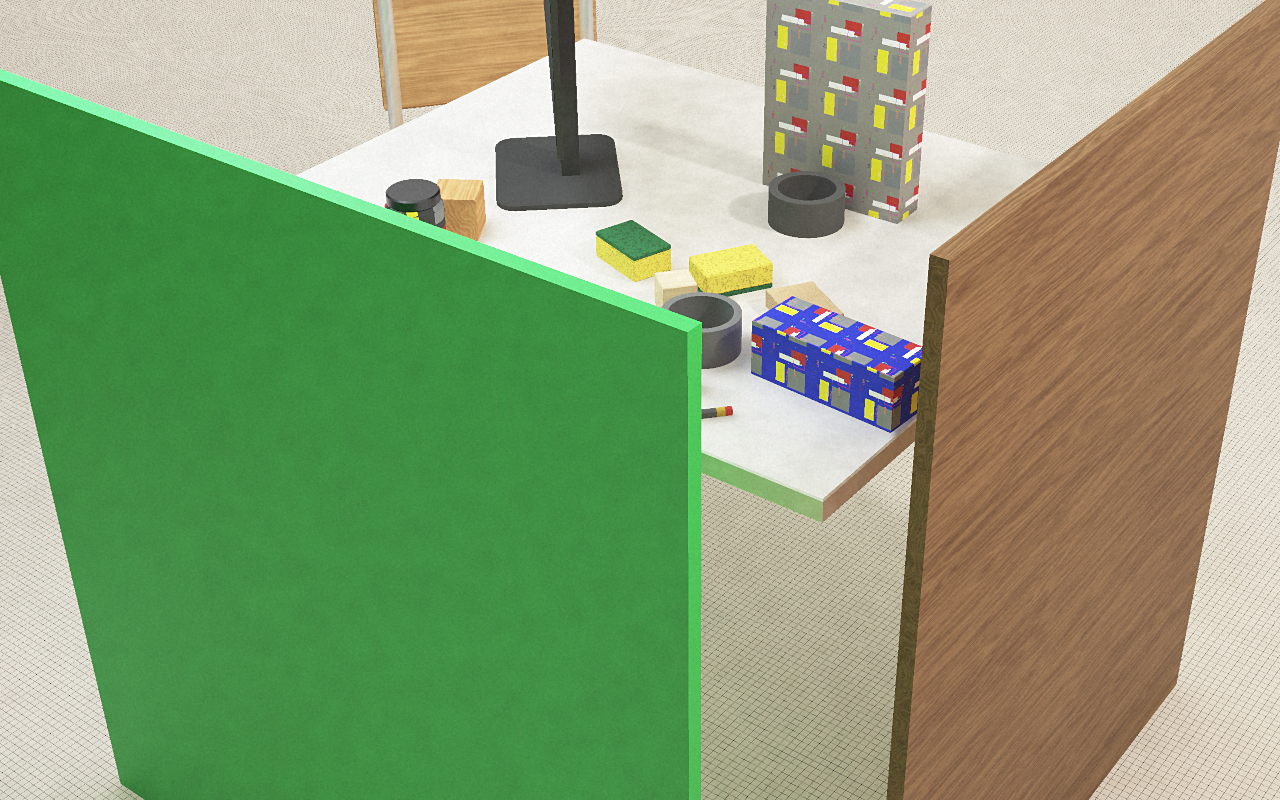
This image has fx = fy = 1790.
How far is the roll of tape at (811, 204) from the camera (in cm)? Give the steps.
Real span ≈ 9.7 cm
Edge pixels: (768, 204), (844, 204)
Apparent span = 844 − 768 = 76 px
Depth = focal length × real span / apparent span = 1790 × 9.7 / 76 = 228.5 cm
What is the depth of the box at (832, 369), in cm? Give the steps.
Real span ≈ 9.9 cm
Edge pixels: (820, 402), (852, 319)
Apparent span = √((852 − 820)² + (402 − 319)²) = 89 px
Depth = focal length × real span / apparent span = 1790 × 9.9 / 89 = 199.1 cm
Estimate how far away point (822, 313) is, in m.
1.993
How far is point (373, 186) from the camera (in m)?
2.451
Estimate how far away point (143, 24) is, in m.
5.254
